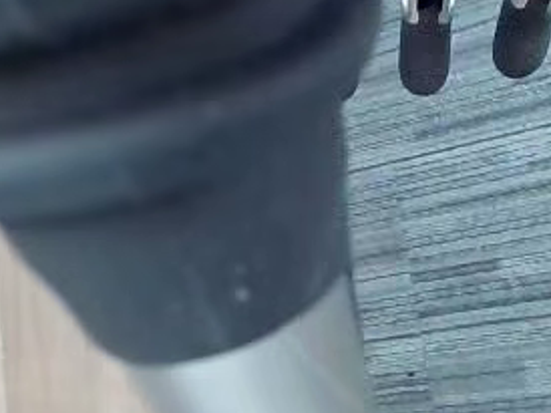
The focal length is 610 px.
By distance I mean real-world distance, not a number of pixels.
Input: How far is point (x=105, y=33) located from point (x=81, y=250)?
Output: It comes to 0.8 inches.
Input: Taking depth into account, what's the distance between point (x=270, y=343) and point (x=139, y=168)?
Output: I'd say 0.9 inches.
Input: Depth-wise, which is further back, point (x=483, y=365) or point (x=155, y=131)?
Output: Farther: point (x=483, y=365)
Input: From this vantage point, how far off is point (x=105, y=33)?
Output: I'd say 1.9 inches.
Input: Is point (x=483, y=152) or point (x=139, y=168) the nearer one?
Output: Point (x=139, y=168) is closest.
